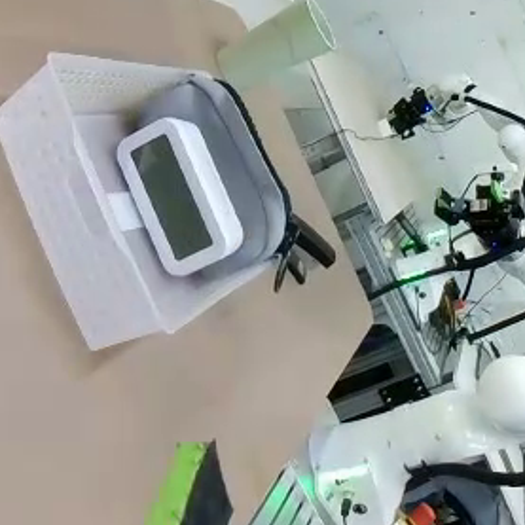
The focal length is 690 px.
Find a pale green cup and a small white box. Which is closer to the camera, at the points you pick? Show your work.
Pale green cup: at (294, 35), depth: about 92.6 cm
Small white box: at (63, 124), depth: about 43.7 cm
Comparison: 43.7 < 92.6
Closer: small white box
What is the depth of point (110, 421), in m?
0.465
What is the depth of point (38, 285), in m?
0.451
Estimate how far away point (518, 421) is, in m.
0.946
